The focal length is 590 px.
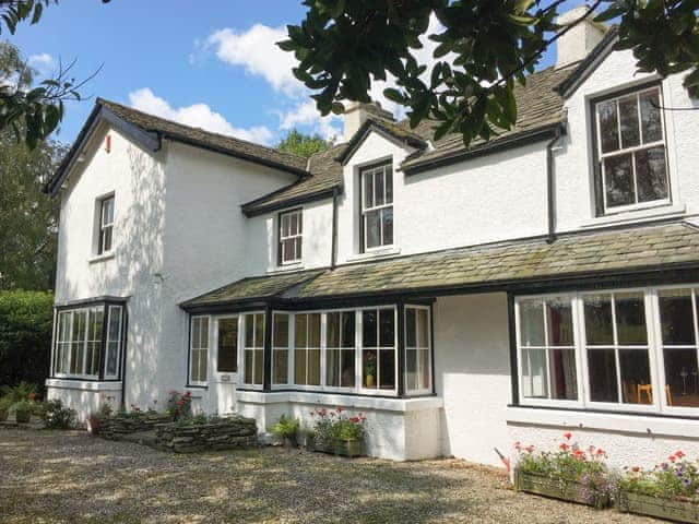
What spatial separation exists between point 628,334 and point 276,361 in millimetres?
7189

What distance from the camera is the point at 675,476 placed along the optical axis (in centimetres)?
657

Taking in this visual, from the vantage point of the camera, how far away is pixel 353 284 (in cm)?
1148

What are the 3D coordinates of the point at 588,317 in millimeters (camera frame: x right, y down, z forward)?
(3289, 760, 8070)

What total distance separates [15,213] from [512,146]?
24.5m

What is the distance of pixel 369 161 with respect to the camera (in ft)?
41.7

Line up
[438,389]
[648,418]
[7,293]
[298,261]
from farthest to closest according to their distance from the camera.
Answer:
[7,293] → [298,261] → [438,389] → [648,418]

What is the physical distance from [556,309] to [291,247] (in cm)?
778

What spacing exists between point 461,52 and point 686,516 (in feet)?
18.6

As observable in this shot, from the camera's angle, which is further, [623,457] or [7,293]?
[7,293]

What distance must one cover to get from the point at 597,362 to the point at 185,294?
32.6 feet

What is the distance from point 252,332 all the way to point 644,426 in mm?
8147

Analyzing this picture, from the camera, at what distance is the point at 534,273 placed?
27.6 feet

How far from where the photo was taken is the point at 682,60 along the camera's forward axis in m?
3.58

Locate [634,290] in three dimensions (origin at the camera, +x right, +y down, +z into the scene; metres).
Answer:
(3.70, 0.38, 7.61)

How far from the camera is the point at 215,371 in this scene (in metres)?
13.7

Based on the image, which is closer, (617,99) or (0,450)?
(617,99)

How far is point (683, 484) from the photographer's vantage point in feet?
21.1

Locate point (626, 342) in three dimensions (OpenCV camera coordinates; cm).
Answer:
(362, 105, 766)

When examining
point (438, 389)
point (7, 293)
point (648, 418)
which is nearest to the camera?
point (648, 418)

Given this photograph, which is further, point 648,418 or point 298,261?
point 298,261

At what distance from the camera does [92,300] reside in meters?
15.0

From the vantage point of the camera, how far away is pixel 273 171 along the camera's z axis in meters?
16.7
